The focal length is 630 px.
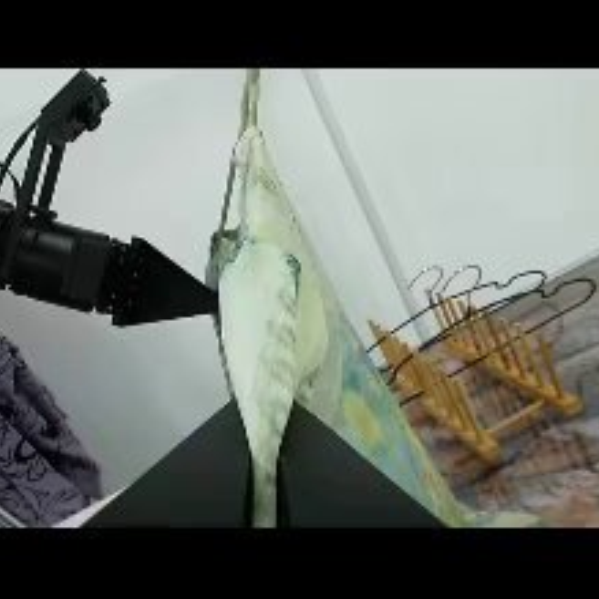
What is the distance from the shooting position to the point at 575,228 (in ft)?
3.706

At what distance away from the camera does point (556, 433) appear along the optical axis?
69.8 centimetres

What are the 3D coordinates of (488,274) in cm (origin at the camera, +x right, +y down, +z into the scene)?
(33.8, -4.3, 115.6)

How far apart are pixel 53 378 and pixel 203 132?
543 millimetres

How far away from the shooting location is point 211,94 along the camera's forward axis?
1043 mm

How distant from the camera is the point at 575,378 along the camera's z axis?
778 mm

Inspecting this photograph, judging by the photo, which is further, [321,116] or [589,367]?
[321,116]

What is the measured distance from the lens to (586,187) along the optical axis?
111.3 cm

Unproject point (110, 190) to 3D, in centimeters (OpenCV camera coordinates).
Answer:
(-32.2, -18.7, 106.4)

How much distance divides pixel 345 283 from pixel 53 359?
0.569 m

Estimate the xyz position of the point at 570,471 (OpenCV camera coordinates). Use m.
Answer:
(0.266, 0.171, 0.632)

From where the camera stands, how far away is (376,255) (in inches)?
45.43

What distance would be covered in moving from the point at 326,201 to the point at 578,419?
582 mm

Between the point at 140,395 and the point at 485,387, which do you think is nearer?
the point at 485,387

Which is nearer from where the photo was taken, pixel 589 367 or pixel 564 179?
pixel 589 367

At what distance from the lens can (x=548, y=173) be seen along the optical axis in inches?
43.65

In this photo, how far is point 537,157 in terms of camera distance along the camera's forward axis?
110.2 centimetres

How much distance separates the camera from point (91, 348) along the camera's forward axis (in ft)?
3.803

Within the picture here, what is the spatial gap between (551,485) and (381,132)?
0.670m

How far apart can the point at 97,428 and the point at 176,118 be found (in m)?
0.605

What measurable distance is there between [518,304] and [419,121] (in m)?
0.347
